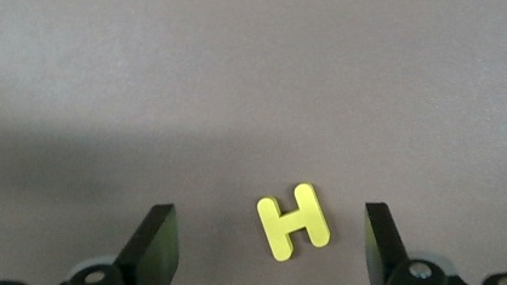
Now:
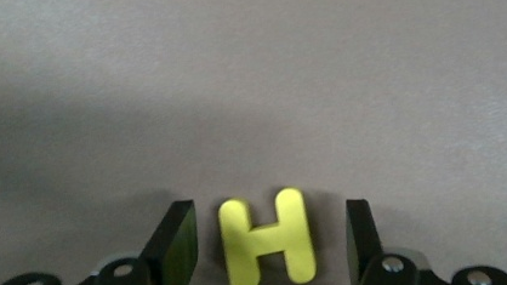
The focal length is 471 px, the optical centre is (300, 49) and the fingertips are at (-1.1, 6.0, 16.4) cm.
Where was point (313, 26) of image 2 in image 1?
[300, 64]
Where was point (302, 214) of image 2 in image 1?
[314, 200]
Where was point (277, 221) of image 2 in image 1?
[298, 208]
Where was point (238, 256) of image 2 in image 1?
[275, 235]
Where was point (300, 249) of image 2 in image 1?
[316, 224]
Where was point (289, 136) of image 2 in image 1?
[294, 146]
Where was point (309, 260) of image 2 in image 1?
[324, 231]
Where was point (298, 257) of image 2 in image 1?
[316, 230]
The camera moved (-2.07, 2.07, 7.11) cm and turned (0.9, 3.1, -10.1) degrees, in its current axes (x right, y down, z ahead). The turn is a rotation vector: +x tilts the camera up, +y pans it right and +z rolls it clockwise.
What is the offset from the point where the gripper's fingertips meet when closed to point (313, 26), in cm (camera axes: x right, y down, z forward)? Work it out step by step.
In image 1: (300, 64)
Lens distortion: small
With the camera's turn undone = (300, 64) rotated by (-0.9, -3.1, 10.1) degrees = (271, 69)
Shift in y = 69 - 26 = 43 px
Pixels from centre = 69 - 49 = 20 px
Depth = (focal length · move down - pixels from centre · move ahead) / shift = (471 · 2.07 - 20 · 7.11) / 43 = (974.97 - 142.2) / 43 = 832.77 / 43 = 19.4 cm
Right of the camera = (x - centre x) · depth / focal length = (313 - 300) · 19.4 / 471 = 0.5 cm
Down from the camera = (y - centre y) · depth / focal length = (26 - 49) · 19.4 / 471 = -0.9 cm
Offset = (right, down, depth) - fingertips = (0.5, -0.9, 19.4) - (-1.1, 6.0, 16.4) = (1.6, -6.9, 3.0) cm
Would closing now pinch that exact spot? no
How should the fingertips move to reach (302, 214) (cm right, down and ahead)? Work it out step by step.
In image 1: (314, 200)
Lens distortion: small
With the camera's turn undone = (314, 200) rotated by (-0.9, -3.1, 10.1) degrees = (261, 206)
Shift in x = 261 - 302 = -41 px
Pixels from centre = 261 - 300 = -39 px
Depth = (focal length · move right - pixels from centre · move ahead) / shift = (471 · (-2.07) - (-39) · 7.11) / (-41) = (-974.97 - (-277.29)) / (-41) = -697.68 / (-41) = 17.0 cm
Right of the camera = (x - centre x) · depth / focal length = (302 - 300) · 17.0 / 471 = 0.1 cm
Down from the camera = (y - centre y) · depth / focal length = (214 - 49) · 17.0 / 471 = 6.0 cm
Offset = (right, down, depth) - fingertips = (0.1, 6.0, 17.0) - (-1.1, 6.0, 16.4) = (1.2, 0.0, 0.6) cm
Would closing now pinch that exact spot? maybe
